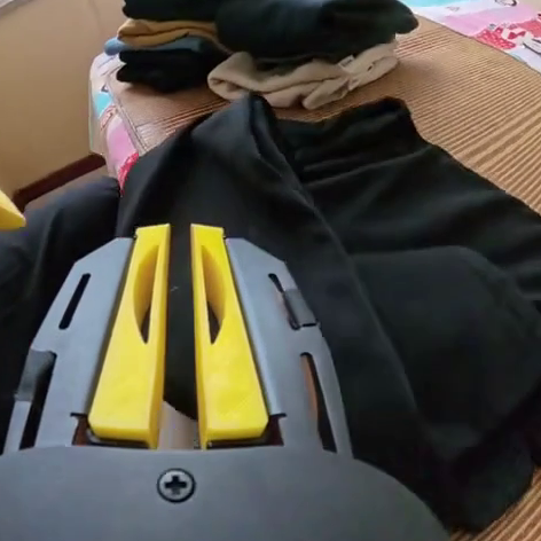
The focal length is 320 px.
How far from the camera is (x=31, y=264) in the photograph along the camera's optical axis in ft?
0.986

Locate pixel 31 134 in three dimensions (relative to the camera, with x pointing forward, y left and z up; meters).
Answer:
(0.975, 0.949, 0.553)

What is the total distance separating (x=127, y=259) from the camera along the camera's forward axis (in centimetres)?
9.2

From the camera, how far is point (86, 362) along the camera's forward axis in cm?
6.3

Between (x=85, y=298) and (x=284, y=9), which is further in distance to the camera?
(x=284, y=9)

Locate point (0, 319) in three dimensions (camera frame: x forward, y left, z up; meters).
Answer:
(0.261, 0.283, -0.062)

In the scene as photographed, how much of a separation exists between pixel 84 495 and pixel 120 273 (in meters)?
0.062

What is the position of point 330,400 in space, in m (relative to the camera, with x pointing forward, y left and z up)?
(0.072, -0.015, -0.029)

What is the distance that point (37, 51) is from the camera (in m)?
0.775

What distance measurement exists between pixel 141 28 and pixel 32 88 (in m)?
0.900

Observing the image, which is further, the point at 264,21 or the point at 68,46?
the point at 68,46

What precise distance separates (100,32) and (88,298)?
130.0 centimetres

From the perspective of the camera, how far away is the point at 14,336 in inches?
10.46

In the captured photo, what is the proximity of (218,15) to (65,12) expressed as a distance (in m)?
0.949

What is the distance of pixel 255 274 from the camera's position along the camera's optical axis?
0.321ft

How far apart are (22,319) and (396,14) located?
0.651 m

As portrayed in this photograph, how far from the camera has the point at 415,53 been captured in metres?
0.502

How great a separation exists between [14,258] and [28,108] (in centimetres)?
107.2

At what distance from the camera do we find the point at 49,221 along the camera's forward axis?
32.5 centimetres

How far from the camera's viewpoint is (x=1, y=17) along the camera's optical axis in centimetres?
61.4

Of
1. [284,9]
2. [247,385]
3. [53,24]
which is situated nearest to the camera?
[247,385]

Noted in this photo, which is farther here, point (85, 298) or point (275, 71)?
point (275, 71)

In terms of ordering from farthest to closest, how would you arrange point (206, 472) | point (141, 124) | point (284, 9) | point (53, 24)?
point (53, 24) > point (141, 124) > point (284, 9) > point (206, 472)
